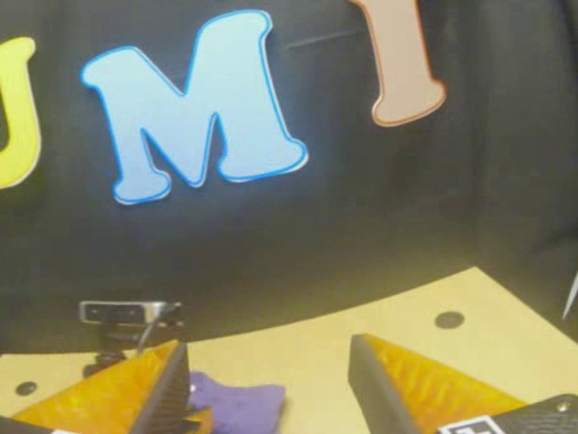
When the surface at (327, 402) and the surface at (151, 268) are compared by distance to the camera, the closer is the surface at (327, 402).
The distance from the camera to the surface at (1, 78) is 60 cm.
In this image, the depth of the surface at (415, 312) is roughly 77 cm.
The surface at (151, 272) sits 74 cm from the camera.
